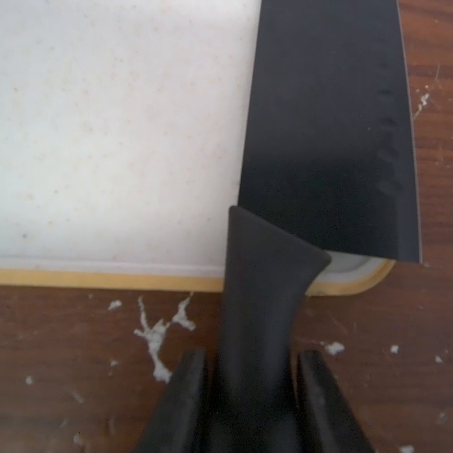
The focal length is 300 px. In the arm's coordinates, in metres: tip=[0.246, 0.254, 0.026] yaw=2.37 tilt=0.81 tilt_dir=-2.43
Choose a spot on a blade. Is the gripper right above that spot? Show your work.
Blade: pixel (328, 183)
Spot straight below the gripper: (239, 357)
Offset right in the picture ≈ 0.033 m
Offset up in the picture ≈ 0.055 m
Picture right, in the arm's axes = (cos(yaw), sin(yaw)) = (cos(2.37), sin(2.37)) = (-0.717, 0.697)
Picture up, in the arm's axes = (-sin(yaw), cos(yaw)) = (-0.697, -0.717)
Move = offset right * picture right + offset up * picture up = 0.033 * (-0.717, 0.697) + 0.055 * (-0.697, -0.717) = (-0.062, -0.016) m
New position = tip + move = (0.246, 0.254) + (-0.062, -0.016) = (0.184, 0.238) m
Distance to move = sqrt((-0.062)^2 + (-0.016)^2) = 0.064 m
Lined up (within 0.02 m)? 0.064 >= 0.02, so no
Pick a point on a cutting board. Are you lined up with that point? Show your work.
Cutting board: pixel (25, 57)
Spot straight below the gripper: (239, 357)
Offset right in the picture ≈ -0.088 m
Offset up in the picture ≈ 0.100 m
Picture right, in the arm's axes = (cos(yaw), sin(yaw)) = (cos(2.37), sin(2.37)) = (-0.717, 0.697)
Picture up, in the arm's axes = (-sin(yaw), cos(yaw)) = (-0.697, -0.717)
Move = offset right * picture right + offset up * picture up = -0.088 * (-0.717, 0.697) + 0.100 * (-0.697, -0.717) = (-0.007, -0.133) m
New position = tip + move = (0.246, 0.254) + (-0.007, -0.133) = (0.239, 0.121) m
Distance to move = sqrt((-0.007)^2 + (-0.133)^2) = 0.133 m
Lined up (within 0.02 m)? 0.133 >= 0.02, so no
